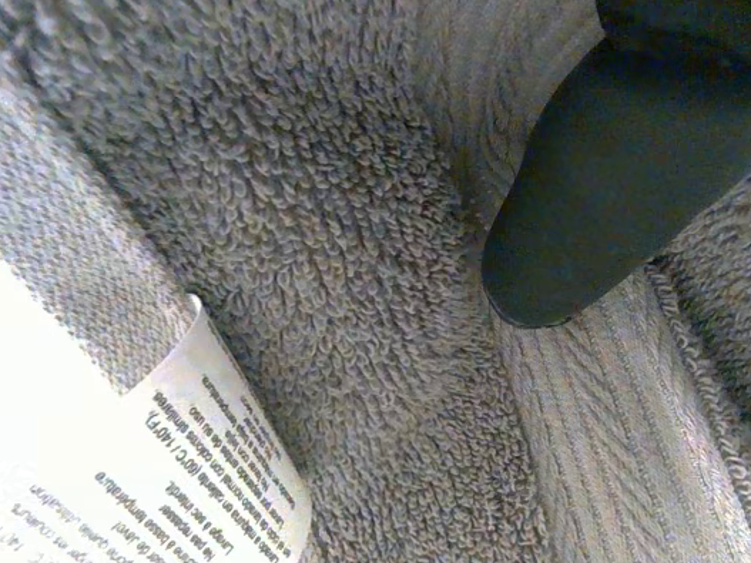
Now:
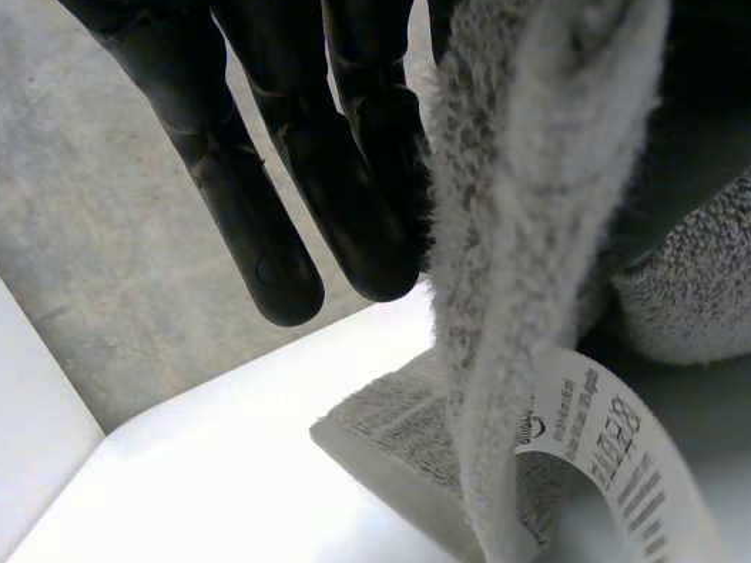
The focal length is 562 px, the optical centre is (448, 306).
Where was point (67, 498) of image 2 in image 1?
out of view
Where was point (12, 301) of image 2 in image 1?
out of view
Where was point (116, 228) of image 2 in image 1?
out of view
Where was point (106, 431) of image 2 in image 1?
out of view
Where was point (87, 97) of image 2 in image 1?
out of view
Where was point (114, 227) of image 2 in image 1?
out of view
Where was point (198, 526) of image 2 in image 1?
out of view
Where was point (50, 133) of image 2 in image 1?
out of view
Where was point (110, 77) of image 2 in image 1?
out of view
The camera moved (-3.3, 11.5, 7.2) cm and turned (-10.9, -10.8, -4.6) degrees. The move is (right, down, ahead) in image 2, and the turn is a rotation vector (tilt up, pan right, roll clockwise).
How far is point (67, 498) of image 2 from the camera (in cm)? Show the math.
Match in image 1: out of view, so can't triangulate
Depth by eye ≈ 46.6 cm
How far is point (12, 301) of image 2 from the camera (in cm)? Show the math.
Match in image 1: out of view, so can't triangulate
Depth by eye ≈ 56.3 cm
